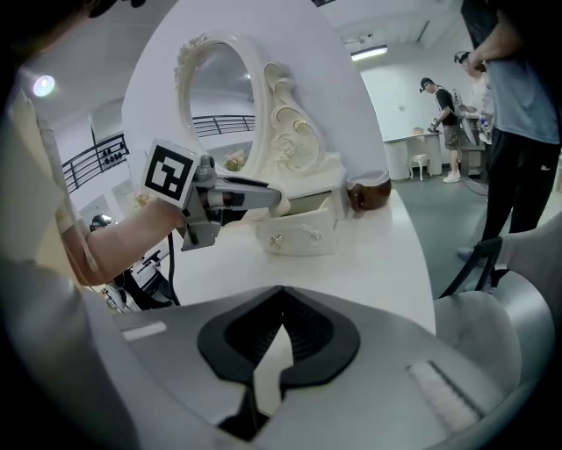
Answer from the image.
How far would I have to move to get from point column 361, row 186 to point column 288, row 121 in a straight line?
[A] 0.960 meters
[B] 0.486 meters
[C] 0.246 meters
[C]

Along the viewing direction, how far away is point column 307, row 311?
[A] 0.046 meters
[B] 0.073 meters
[B]

how far away is point column 248, row 236 from the camera in this shot
[A] 0.255 meters
[B] 0.398 meters
[B]

What's the camera's distance to point column 213, row 121?
[A] 1.666 meters
[B] 3.558 meters
[B]

